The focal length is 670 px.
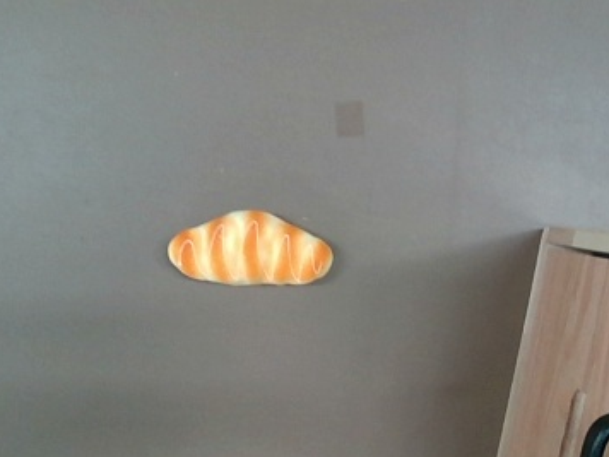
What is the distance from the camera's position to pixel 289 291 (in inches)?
23.11

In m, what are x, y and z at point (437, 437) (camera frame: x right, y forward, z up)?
(0.120, 0.582, -0.190)

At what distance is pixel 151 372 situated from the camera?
596 mm

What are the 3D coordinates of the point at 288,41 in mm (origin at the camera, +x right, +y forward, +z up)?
(-12, 582, 157)

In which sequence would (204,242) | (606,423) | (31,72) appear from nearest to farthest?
(606,423), (204,242), (31,72)

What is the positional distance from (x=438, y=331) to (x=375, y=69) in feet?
0.770

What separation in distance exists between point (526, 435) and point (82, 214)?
419 mm

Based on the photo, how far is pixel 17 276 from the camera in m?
0.601

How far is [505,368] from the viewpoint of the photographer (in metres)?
0.577

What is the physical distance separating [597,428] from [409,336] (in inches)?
10.69

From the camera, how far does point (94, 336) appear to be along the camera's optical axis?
598 millimetres

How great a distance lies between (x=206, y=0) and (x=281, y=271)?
23.6 cm

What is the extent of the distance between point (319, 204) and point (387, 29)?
0.160 meters

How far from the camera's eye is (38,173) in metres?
0.598

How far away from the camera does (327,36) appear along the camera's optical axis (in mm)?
580

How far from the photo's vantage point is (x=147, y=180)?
0.592 metres

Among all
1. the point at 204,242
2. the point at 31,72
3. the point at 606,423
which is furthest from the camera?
the point at 31,72

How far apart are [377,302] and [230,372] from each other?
0.145 metres

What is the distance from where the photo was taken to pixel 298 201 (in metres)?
0.585

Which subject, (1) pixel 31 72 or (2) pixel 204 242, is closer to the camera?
(2) pixel 204 242

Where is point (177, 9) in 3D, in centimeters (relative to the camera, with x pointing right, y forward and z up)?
(-10.5, 58.7, 18.2)

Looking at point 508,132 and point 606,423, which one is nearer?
point 606,423
